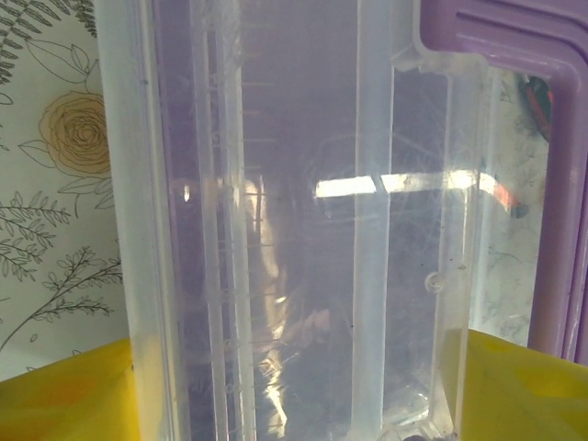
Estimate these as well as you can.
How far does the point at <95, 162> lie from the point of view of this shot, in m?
It's roughly 0.175m from the lens.
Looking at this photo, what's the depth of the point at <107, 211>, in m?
The depth is 0.181m.
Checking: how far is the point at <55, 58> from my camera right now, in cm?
16.2cm or so.
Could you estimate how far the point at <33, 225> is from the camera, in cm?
Looks like 16.8cm.
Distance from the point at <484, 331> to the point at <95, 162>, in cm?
~35.8cm
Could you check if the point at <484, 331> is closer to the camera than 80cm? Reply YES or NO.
YES
